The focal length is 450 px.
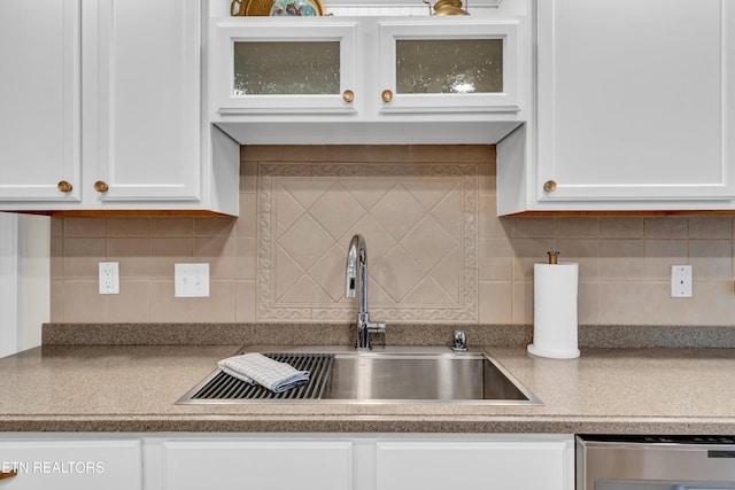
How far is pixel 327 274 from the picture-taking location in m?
1.62

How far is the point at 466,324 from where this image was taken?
5.23ft

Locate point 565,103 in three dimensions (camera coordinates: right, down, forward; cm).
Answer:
(57, -41, 128)

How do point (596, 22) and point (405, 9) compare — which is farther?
point (405, 9)

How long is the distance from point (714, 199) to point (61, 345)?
215 centimetres

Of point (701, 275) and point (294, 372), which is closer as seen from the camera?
point (294, 372)

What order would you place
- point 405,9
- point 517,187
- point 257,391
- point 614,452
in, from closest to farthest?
1. point 614,452
2. point 257,391
3. point 517,187
4. point 405,9

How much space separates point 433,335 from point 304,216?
2.07ft

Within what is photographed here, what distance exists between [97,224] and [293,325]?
0.79 m

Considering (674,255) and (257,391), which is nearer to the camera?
(257,391)

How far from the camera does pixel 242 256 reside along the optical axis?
5.32 feet

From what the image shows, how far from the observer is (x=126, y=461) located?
0.97 m

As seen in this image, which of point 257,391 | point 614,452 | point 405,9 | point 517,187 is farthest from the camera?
point 405,9

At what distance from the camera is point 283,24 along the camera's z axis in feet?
4.27

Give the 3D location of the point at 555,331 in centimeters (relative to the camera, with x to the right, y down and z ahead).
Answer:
(59, 27, 141)

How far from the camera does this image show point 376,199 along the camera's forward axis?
1619 millimetres

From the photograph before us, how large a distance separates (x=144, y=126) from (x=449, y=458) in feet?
3.92

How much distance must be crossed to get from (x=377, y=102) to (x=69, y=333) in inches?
52.7

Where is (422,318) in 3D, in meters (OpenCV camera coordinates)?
(0.20, 0.26, 1.61)

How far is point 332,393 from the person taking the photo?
1.41 m

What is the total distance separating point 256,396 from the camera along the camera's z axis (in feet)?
3.67

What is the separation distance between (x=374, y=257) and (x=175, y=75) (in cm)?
86

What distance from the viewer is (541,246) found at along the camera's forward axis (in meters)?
1.61
